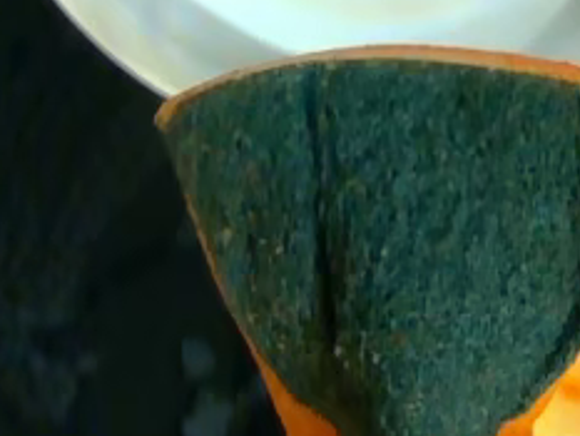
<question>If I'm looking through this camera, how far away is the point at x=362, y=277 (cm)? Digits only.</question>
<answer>8.6</answer>
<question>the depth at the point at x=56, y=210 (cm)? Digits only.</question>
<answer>21.8</answer>
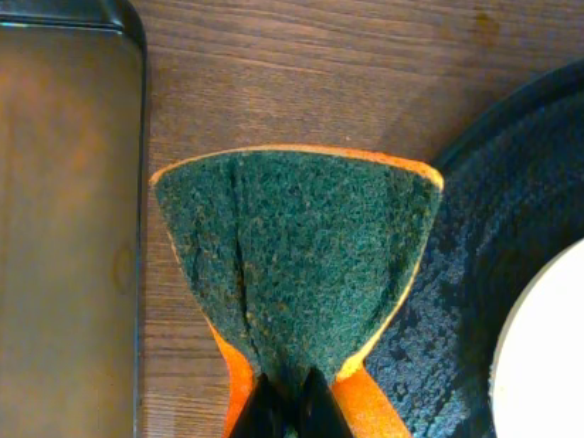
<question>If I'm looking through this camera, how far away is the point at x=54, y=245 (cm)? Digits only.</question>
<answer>23.1</answer>
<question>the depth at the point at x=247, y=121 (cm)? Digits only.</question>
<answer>23.8</answer>
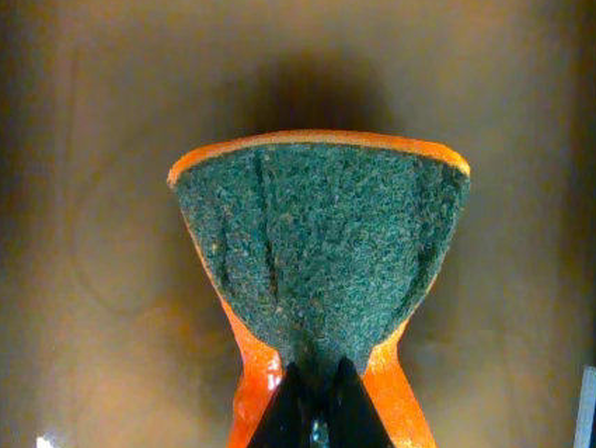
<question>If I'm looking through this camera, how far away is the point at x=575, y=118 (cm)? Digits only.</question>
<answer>11.4</answer>
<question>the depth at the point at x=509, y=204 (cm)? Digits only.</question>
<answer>11.8</answer>
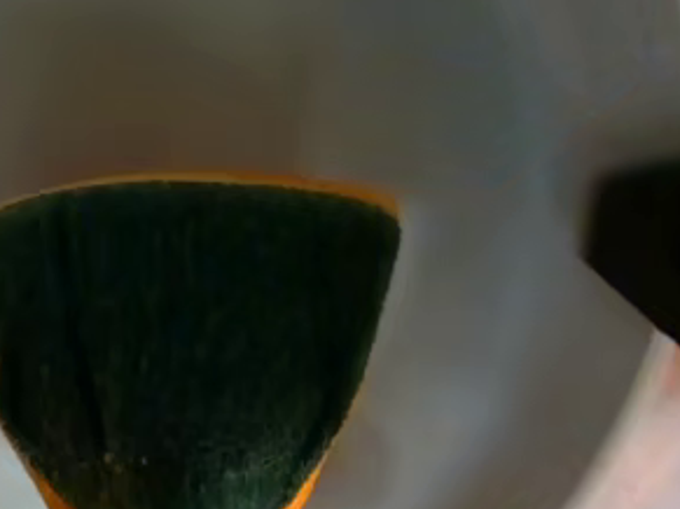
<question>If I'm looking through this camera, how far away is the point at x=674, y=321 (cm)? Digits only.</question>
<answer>12.0</answer>
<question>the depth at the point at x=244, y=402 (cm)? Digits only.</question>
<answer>9.0</answer>
